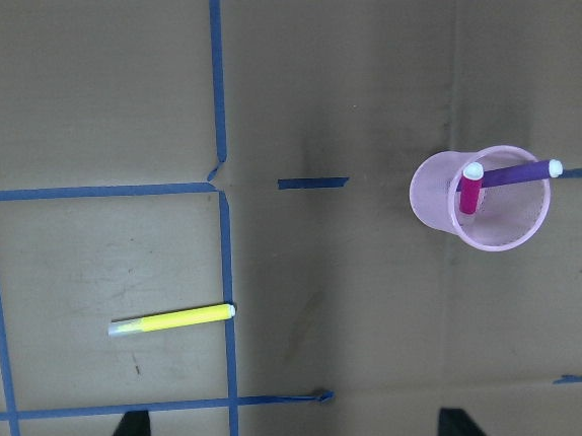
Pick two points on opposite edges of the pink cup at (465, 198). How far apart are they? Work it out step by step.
True size ≈ 12.5 cm
Edge pixels: (410, 198), (549, 198)
Apparent size = 549 − 410 = 139 px
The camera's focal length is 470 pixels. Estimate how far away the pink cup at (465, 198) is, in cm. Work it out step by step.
Depth = focal length × true size / apparent size = 470 × 12.5 / 139 = 42.3 cm
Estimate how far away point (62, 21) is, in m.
0.442
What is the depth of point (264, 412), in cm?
52.9
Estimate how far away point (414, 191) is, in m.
0.483
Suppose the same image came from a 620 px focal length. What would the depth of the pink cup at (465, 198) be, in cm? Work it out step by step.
Depth = focal length × true size / apparent size = 620 × 12.5 / 139 = 55.8 cm
